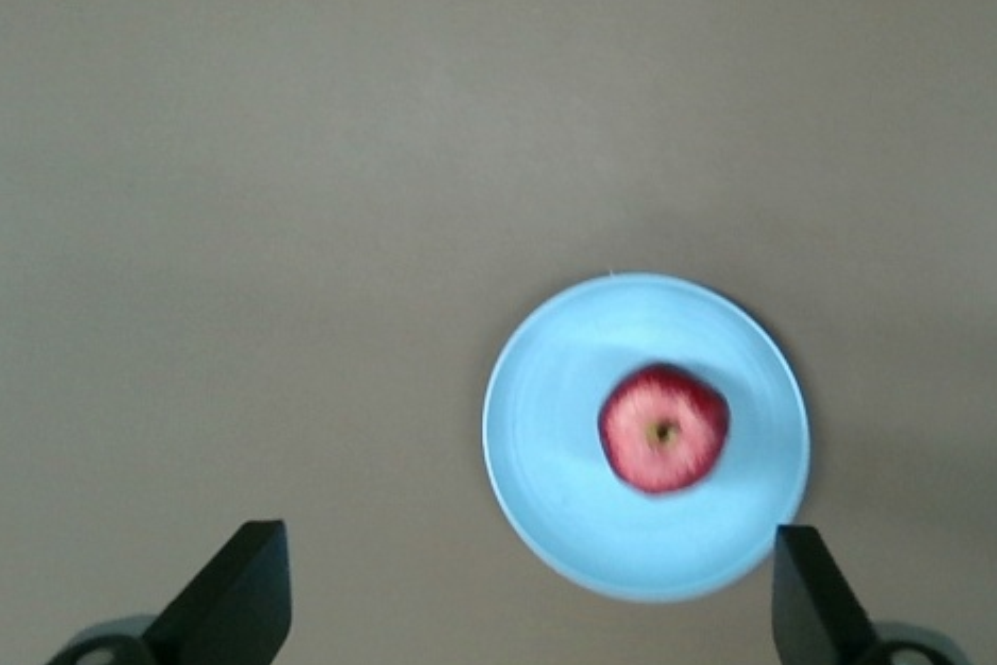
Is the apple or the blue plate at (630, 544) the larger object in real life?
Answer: blue plate
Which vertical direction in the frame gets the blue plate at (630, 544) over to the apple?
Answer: up
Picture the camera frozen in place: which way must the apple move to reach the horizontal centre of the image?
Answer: left
